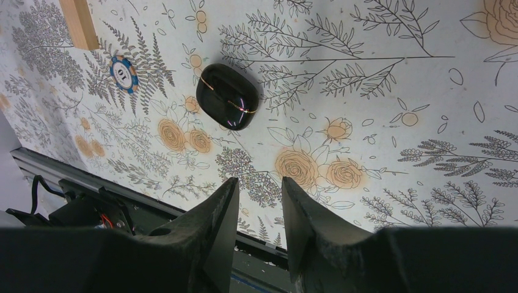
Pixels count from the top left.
- How far back from the lens is the glossy black oval charging case at (227, 94)? Tell me briefly.
- The camera is separated from the glossy black oval charging case at (227, 94) by 200 millimeters.
- So if I just push forward from here, do I pass within 10 millimeters of the glossy black oval charging case at (227, 94)?
- No
